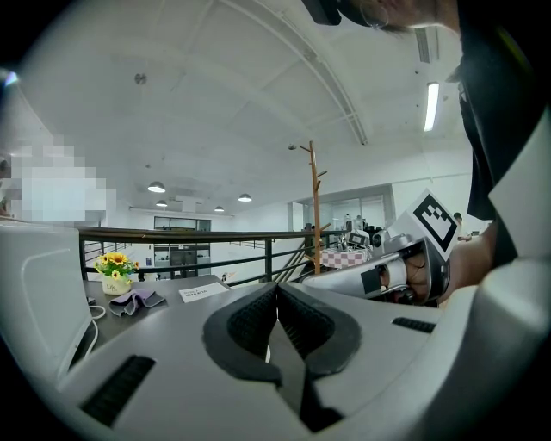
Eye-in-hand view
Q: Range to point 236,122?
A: I'd estimate 2.640 m.
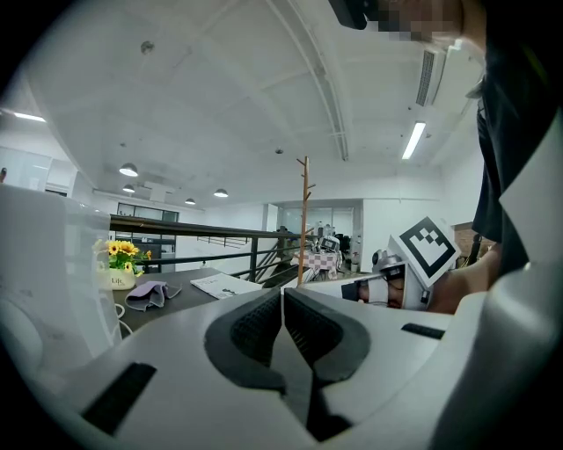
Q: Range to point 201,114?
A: I'd estimate 2.306 m.
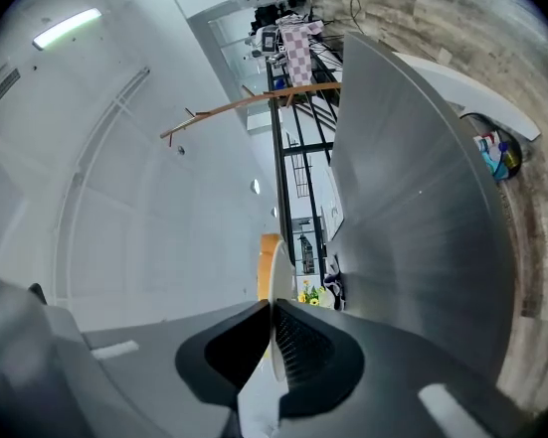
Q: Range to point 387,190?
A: I'd estimate 0.167 m.
